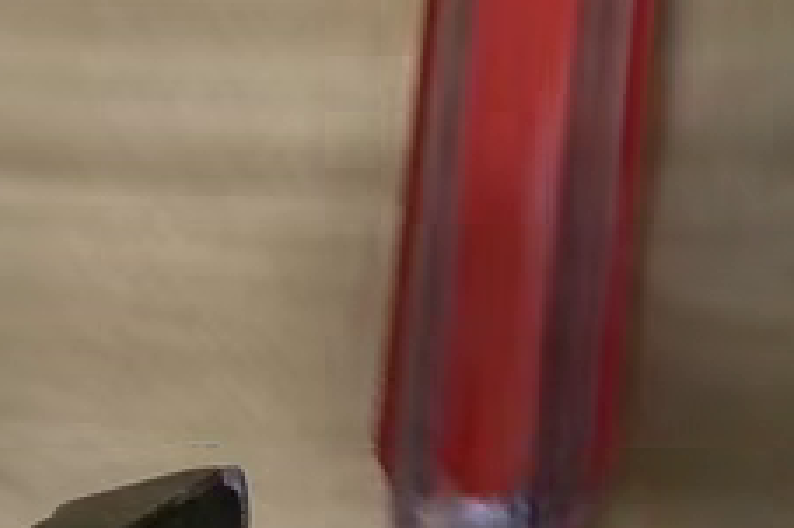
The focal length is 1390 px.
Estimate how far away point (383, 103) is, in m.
0.150
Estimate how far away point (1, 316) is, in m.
0.151
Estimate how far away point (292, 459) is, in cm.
14.8
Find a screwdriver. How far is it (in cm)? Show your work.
Position in the image: (515, 277)
Opposite edges: (378, 447), (604, 471)
Apparent size = sqrt((604 - 378)**2 + (471 - 447)**2) = 227 px
True size ~ 2.2 cm
Depth = focal length * true size / apparent size = 1390 * 2.2 / 227 = 13.5 cm
